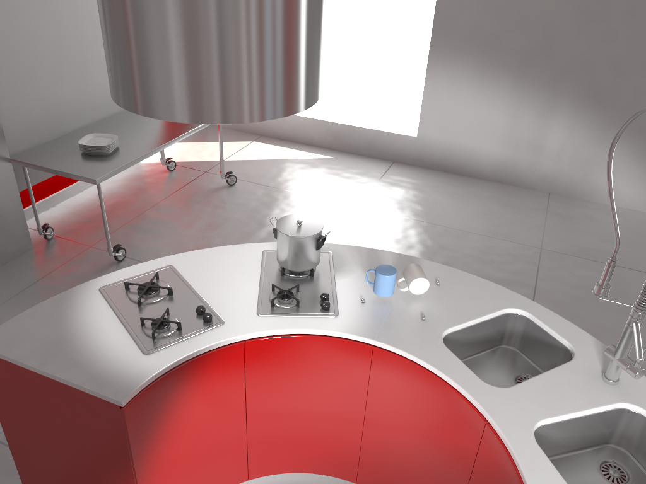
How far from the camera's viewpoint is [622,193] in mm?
4936

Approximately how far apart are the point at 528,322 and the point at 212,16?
61.6 inches

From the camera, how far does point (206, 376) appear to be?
1939mm

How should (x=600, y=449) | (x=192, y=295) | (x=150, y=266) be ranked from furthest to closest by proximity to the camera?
1. (x=150, y=266)
2. (x=192, y=295)
3. (x=600, y=449)

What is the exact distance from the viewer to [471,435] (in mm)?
1779

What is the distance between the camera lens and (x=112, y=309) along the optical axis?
202 centimetres

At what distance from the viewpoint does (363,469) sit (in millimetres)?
2287

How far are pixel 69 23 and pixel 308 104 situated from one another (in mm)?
3018

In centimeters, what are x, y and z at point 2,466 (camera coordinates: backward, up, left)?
(-245, -98, 140)

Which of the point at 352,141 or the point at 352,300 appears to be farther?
the point at 352,141

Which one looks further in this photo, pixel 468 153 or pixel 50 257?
pixel 468 153

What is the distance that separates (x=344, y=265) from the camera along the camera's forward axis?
2.35 m

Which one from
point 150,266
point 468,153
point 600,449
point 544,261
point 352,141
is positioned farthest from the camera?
point 352,141

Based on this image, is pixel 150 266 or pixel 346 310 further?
pixel 150 266

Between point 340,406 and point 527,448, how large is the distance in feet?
2.52

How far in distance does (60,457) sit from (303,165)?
152 inches

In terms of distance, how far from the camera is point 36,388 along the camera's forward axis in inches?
71.4

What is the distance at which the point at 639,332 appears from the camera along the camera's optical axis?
164cm

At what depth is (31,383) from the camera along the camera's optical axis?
181 centimetres

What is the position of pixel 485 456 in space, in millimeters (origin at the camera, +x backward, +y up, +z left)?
(-1725, -663, -501)

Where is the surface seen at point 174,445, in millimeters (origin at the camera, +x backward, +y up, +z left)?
(-1968, -716, 523)

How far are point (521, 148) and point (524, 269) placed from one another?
5.04 feet

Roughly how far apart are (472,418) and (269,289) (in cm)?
87
